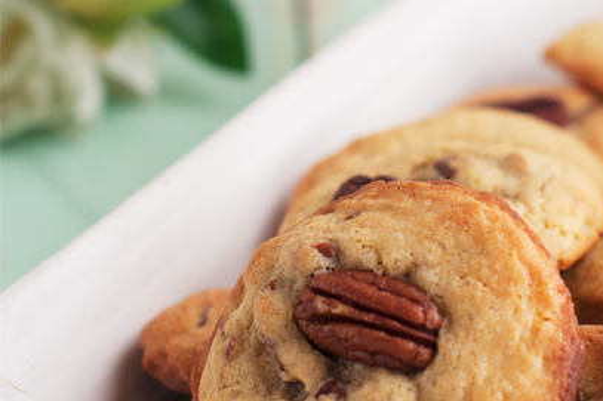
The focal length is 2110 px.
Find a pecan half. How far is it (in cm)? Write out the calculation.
Position in the image: (368, 320)
Opposite edges: (298, 298), (436, 339)
Size in the image = √((436 − 298)² + (339 − 298)²) = 144 px
Actual size ≈ 2.8 cm
Distance = focal length × actual size ÷ size in the image = 2110 × 2.8 ÷ 144 = 41.0 cm
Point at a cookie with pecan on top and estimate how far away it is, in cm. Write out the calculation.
Position in the image: (400, 355)
Opposite edges: (205, 364), (580, 349)
Size in the image = √((580 − 205)² + (364 − 349)²) = 375 px
Actual size ≈ 7.2 cm
Distance = focal length × actual size ÷ size in the image = 2110 × 7.2 ÷ 375 = 40.5 cm
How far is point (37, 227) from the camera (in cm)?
58.4
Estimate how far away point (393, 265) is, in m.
0.416
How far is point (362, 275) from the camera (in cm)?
41.3
